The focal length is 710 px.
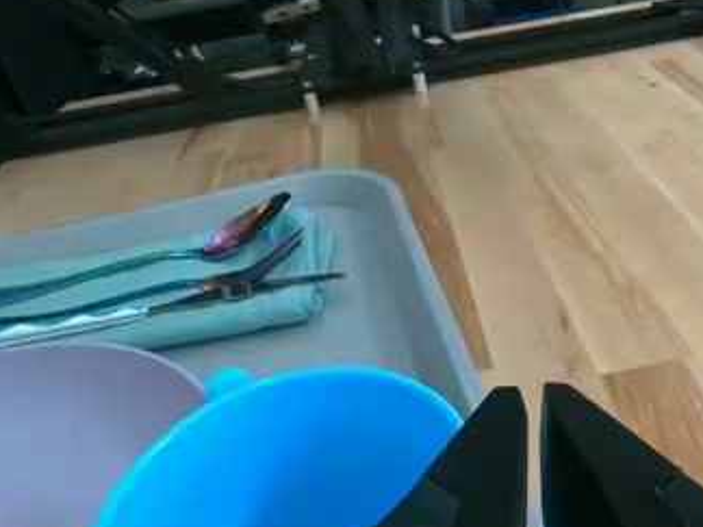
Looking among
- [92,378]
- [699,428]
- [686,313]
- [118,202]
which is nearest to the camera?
[699,428]

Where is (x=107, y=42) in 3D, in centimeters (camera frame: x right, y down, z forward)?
(-23.0, -21.1, 72.5)

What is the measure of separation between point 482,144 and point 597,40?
25.0 cm

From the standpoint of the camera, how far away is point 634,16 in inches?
28.97

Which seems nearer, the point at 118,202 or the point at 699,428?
the point at 699,428

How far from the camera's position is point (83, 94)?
889mm

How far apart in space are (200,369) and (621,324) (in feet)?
0.688

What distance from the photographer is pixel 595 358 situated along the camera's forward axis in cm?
30.7

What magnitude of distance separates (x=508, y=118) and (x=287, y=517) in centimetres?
43.9

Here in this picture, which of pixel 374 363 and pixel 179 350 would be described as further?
pixel 179 350

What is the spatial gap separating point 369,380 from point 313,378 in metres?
0.020

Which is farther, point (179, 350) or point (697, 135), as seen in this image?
point (697, 135)

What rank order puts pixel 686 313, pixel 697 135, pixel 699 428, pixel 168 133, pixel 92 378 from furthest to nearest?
pixel 168 133
pixel 697 135
pixel 92 378
pixel 686 313
pixel 699 428

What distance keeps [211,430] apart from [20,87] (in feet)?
2.250

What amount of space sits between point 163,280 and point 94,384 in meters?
0.092

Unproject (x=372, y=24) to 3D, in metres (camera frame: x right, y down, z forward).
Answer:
(0.018, -0.183, 0.553)

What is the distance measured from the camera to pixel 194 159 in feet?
2.112

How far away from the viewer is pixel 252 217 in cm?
46.8

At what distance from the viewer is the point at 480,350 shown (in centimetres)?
33.2

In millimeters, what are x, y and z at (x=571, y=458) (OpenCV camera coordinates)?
(24, 22, 74)

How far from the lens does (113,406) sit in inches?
13.56

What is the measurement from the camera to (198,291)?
41.8 cm

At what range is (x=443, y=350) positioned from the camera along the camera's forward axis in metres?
0.315
